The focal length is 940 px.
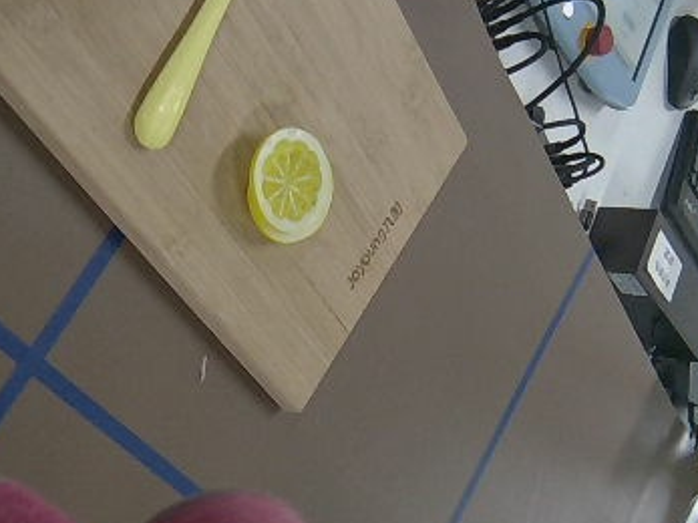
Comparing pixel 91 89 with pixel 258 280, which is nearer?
pixel 91 89

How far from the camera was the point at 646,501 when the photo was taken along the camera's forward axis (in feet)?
3.262

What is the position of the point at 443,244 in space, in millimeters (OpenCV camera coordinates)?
(68, -12, 690)

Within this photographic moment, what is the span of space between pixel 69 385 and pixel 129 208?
9.5 cm

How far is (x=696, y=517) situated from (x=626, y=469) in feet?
0.704

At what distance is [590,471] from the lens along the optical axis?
89.4 cm

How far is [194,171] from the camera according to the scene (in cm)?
49.4

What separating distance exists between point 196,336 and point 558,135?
53.8cm

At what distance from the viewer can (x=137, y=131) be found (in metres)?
0.462

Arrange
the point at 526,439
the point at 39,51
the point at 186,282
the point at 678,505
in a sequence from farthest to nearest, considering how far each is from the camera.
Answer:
1. the point at 678,505
2. the point at 526,439
3. the point at 186,282
4. the point at 39,51

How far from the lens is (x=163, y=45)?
473mm

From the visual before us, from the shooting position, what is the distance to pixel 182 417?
1.701ft

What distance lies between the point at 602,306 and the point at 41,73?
60.4 centimetres

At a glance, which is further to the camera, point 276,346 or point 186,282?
point 276,346

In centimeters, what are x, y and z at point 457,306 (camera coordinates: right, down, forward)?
(8.1, 3.4, 71.1)

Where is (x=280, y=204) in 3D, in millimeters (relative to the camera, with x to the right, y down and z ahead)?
(-38, -31, 519)

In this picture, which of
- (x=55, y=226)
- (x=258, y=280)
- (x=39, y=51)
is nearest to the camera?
(x=39, y=51)

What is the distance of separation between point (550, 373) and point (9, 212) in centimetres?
52.9

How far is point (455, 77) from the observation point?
0.683 meters

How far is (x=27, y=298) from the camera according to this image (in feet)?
1.448

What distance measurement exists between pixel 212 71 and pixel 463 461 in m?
0.385

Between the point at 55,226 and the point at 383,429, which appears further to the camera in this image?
the point at 383,429

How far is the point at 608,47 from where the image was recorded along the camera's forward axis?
0.963m
